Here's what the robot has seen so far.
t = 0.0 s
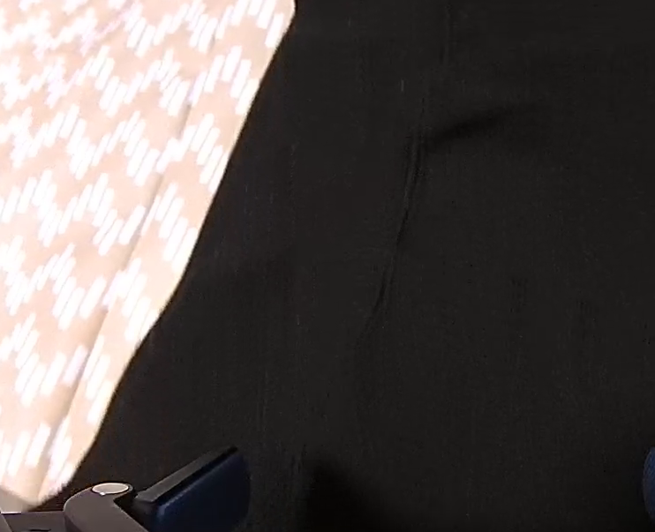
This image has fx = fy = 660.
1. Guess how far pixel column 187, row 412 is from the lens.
20cm
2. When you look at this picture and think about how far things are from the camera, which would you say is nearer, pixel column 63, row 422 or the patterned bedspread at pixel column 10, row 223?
pixel column 63, row 422
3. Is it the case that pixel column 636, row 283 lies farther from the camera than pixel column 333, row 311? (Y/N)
N
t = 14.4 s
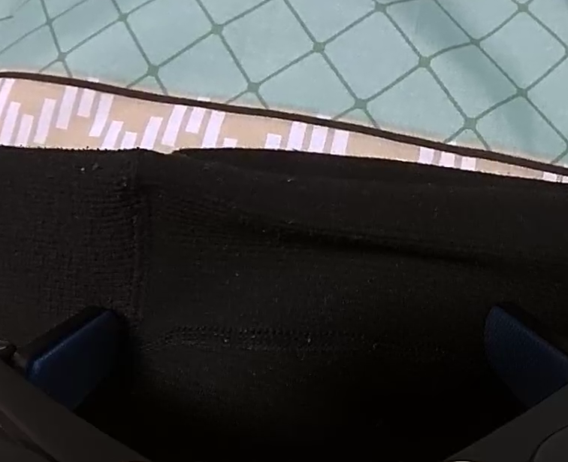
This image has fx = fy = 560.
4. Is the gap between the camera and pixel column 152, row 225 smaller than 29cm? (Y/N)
Y
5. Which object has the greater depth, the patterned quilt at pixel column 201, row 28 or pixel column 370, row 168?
the patterned quilt at pixel column 201, row 28
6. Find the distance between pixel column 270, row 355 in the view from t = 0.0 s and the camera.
20cm
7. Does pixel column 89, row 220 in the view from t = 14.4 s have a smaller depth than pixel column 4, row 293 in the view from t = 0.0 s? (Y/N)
Y
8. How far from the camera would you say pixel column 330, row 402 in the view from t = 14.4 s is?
14cm
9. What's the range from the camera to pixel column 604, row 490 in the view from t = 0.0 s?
15cm
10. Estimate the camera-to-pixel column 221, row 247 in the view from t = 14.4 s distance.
15cm
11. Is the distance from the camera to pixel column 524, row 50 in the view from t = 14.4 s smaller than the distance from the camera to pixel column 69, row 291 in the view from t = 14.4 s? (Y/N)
N
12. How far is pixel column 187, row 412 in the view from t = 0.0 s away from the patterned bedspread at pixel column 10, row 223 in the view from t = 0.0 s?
15cm
